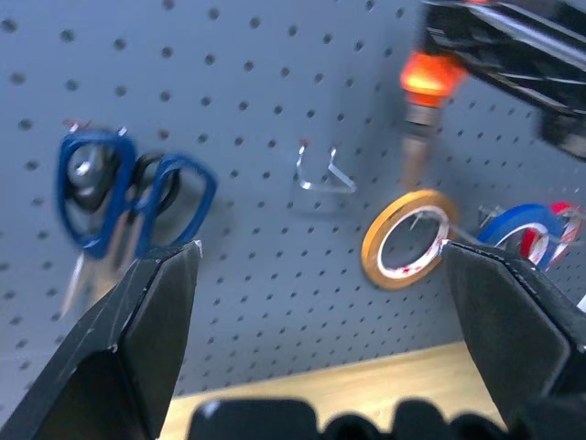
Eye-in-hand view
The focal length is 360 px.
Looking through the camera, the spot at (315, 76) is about 0.242 m away.
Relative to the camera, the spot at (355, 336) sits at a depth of 0.411 m.
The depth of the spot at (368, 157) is 0.285 m.
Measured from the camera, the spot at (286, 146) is 0.258 m away.
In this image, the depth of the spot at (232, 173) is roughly 0.258 m.
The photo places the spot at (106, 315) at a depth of 0.066 m.
